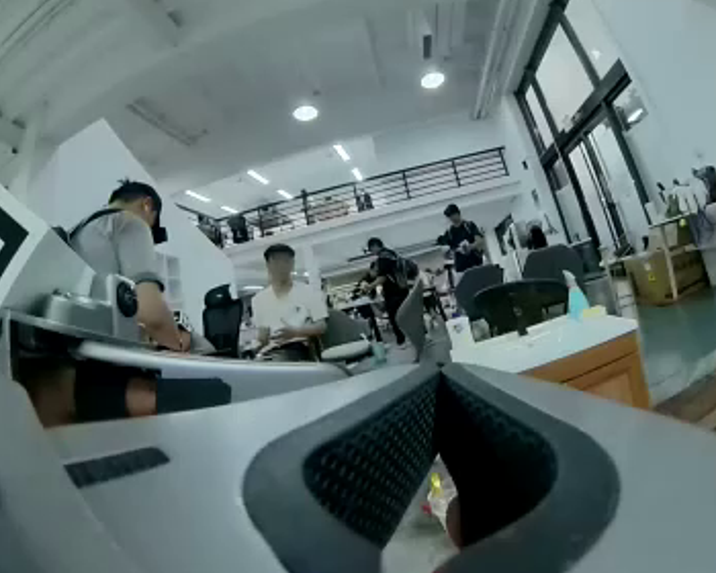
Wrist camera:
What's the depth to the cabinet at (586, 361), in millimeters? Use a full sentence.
The range from the camera to the cabinet at (586, 361) is 783 mm.
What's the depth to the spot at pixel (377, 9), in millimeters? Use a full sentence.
The range from the camera to the spot at pixel (377, 9) is 1347 mm.
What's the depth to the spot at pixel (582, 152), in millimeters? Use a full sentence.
The range from the camera to the spot at pixel (582, 152) is 3759 mm.
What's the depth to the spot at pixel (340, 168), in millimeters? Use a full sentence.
The range from the camera to the spot at pixel (340, 168) is 6627 mm.
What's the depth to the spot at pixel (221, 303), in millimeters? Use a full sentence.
The range from the camera to the spot at pixel (221, 303) is 2783 mm.
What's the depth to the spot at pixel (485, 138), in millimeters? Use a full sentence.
The range from the camera to the spot at pixel (485, 138) is 5659 mm.
